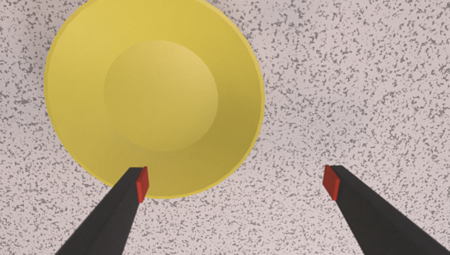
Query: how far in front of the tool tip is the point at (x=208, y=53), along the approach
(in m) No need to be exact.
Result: Approx. 0.12 m.
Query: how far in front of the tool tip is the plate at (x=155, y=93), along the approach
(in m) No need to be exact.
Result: Approx. 0.12 m.
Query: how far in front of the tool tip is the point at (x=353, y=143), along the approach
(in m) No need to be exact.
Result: Approx. 0.12 m.
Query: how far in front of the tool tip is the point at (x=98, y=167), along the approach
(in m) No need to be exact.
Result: Approx. 0.10 m.
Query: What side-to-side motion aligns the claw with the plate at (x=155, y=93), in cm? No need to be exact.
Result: Left 6 cm.
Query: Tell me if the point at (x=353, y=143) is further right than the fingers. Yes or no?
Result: Yes.
